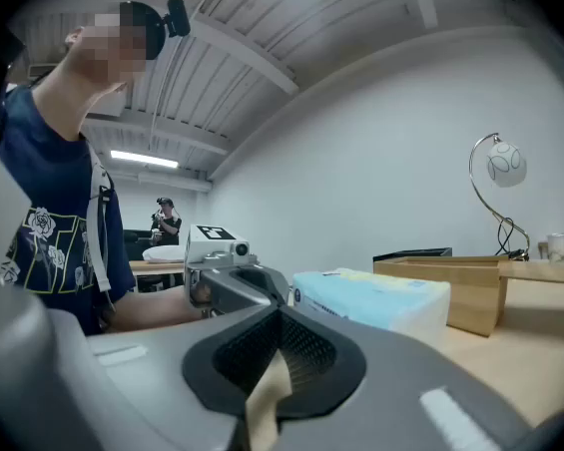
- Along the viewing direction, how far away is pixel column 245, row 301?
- Its depth is about 3.8in.
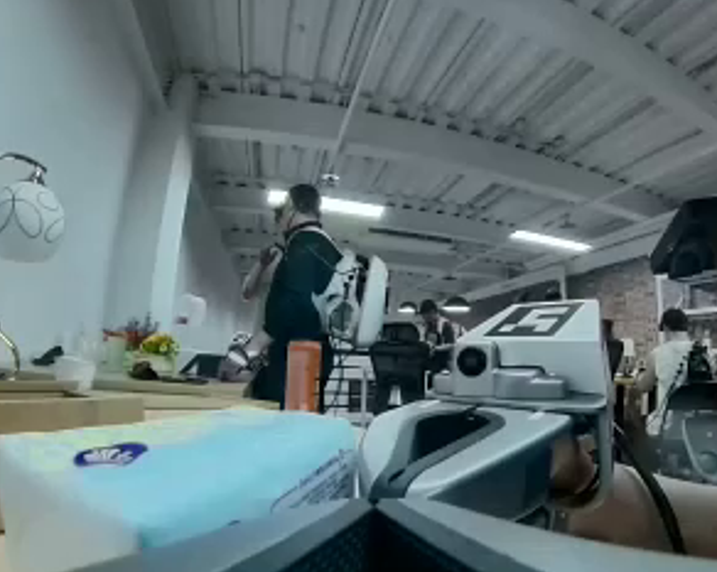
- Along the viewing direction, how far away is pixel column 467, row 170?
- Its depth is about 124.7in.
